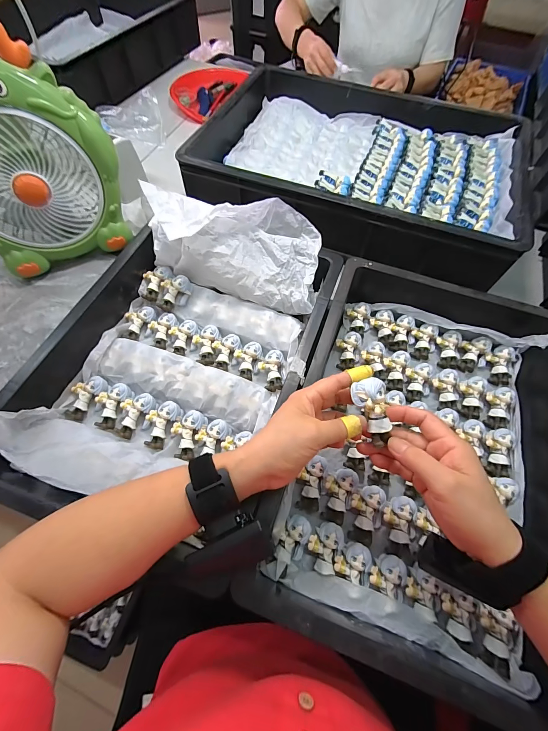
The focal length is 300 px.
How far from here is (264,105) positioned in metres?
0.697

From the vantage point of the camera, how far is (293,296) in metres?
0.459

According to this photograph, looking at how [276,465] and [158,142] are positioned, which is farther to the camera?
[158,142]

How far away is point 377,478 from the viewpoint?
381 mm

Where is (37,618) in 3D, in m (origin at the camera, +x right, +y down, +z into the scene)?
(-0.163, 0.175, 0.207)

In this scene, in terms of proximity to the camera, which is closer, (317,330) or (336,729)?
(336,729)

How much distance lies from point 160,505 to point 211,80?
3.756 ft

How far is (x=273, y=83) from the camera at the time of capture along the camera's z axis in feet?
2.258

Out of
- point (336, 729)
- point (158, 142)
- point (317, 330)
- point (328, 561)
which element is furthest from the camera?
point (158, 142)

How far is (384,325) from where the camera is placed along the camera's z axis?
0.482 meters

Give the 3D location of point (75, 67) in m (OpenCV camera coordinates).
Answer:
(-0.455, -0.685, 0.696)

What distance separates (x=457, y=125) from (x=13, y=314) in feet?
3.077

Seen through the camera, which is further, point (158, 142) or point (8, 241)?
point (158, 142)

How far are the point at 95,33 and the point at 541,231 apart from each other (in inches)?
60.62

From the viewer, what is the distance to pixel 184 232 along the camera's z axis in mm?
414

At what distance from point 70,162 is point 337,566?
0.764m

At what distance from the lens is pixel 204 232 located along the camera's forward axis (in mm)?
456

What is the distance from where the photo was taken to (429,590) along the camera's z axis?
314mm

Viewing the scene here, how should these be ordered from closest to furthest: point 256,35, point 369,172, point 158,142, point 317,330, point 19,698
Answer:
point 19,698 < point 317,330 < point 369,172 < point 158,142 < point 256,35

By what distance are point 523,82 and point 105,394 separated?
8.365ft

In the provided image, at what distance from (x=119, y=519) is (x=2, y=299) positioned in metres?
0.532

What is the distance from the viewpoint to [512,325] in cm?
46.7

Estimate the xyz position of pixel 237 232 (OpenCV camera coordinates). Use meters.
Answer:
(-0.055, -0.199, 0.454)
